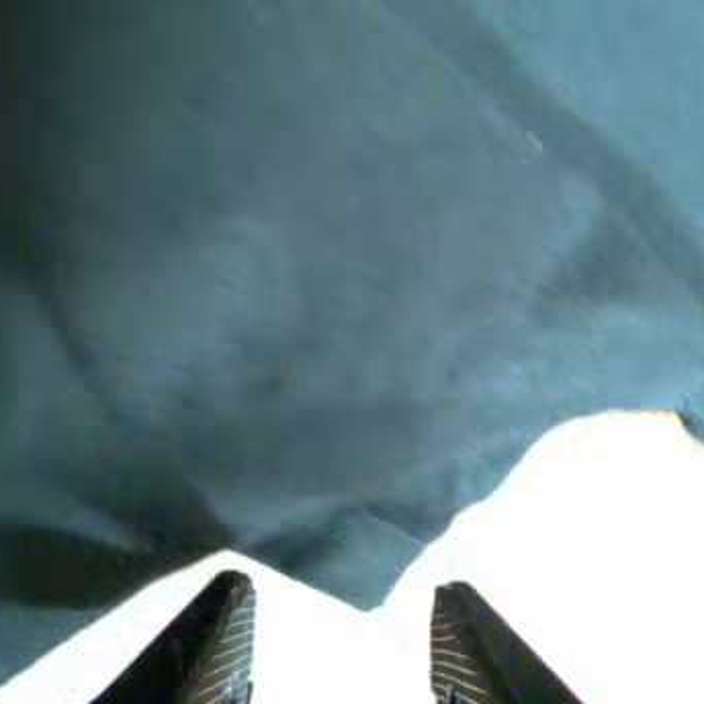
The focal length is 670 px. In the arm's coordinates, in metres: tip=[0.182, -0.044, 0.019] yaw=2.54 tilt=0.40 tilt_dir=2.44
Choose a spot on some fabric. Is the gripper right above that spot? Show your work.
Fabric: pixel (174, 273)
Going straight down, the gripper lands at: (267, 462)
Gap right in the image ≈ -0.013 m
Gap up in the image ≈ 0.040 m
Image right, in the arm's axes = (cos(yaw), sin(yaw)) = (cos(2.54), sin(2.54)) = (-0.824, 0.566)
Image up, in the arm's axes = (-sin(yaw), cos(yaw)) = (-0.566, -0.824)
Move = gap right × image right + gap up × image up = -0.013 × (-0.824, 0.566) + 0.040 × (-0.566, -0.824) = (-0.012, -0.040) m
Goal = tip + move = (0.182, -0.044) + (-0.012, -0.040) = (0.170, -0.084) m
Length of the move = √((-0.012)² + (-0.040)²) = 0.042 m
Lined up (within 0.02 m)? 0.042 ≥ 0.02, so no
